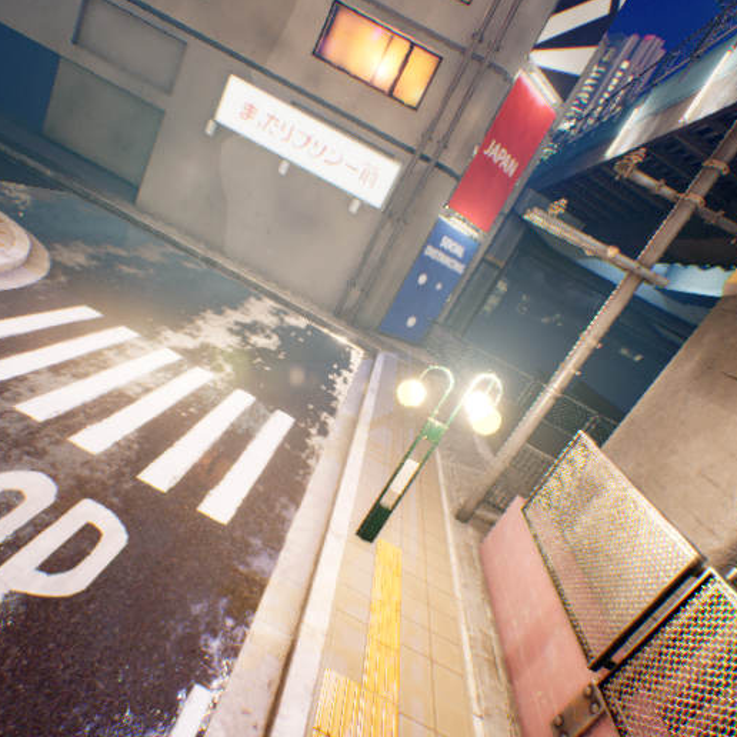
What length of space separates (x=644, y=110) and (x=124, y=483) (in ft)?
66.3

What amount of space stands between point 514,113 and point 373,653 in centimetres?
1615

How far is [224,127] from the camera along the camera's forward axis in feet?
48.7

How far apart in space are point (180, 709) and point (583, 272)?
3196 centimetres

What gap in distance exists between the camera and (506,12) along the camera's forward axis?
13820 millimetres

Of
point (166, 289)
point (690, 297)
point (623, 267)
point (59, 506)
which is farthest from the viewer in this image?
point (690, 297)

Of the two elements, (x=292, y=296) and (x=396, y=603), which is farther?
(x=292, y=296)

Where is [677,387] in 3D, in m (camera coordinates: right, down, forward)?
(4.39, 0.29, 6.89)

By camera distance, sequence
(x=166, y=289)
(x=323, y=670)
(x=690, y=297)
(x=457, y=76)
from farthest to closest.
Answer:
(x=690, y=297) > (x=457, y=76) > (x=166, y=289) > (x=323, y=670)

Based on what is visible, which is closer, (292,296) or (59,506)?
(59,506)

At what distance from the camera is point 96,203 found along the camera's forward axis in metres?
14.3

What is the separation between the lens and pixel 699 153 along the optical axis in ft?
47.4

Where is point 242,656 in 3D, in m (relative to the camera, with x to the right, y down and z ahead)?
(-1.01, 2.28, 3.48)

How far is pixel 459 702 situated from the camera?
395 cm

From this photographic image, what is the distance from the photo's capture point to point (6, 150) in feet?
46.3

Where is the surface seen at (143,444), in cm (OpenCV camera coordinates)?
(-263, 89, 512)

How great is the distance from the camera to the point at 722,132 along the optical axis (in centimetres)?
1273

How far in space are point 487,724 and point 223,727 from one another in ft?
7.45

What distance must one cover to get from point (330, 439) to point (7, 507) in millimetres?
4776

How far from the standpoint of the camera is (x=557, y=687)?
3863mm

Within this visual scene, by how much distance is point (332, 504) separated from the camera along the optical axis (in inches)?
234

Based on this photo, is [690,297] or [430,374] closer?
[430,374]

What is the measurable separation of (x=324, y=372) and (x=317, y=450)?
3.82m
